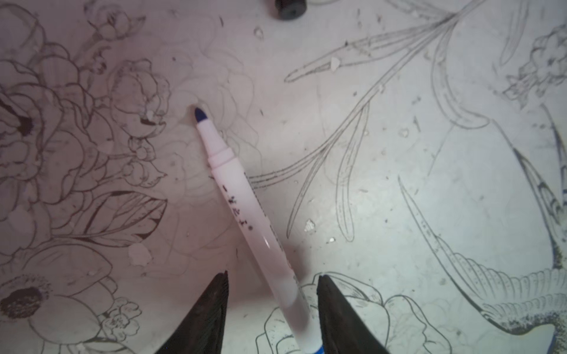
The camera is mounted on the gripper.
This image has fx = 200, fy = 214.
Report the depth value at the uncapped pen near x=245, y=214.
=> 95 mm from the camera.
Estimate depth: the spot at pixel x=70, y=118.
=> The camera is 91 mm from the spot at pixel x=70, y=118.
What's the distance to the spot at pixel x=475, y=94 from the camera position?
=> About 98 mm from the camera.
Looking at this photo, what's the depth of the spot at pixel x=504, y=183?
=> 105 mm.
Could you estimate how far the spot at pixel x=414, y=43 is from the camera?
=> Around 93 mm.
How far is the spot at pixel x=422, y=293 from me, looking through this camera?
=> The depth is 113 mm.
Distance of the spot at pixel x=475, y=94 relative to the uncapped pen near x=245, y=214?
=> Somewhere around 126 mm.
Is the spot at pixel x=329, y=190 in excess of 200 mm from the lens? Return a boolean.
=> False
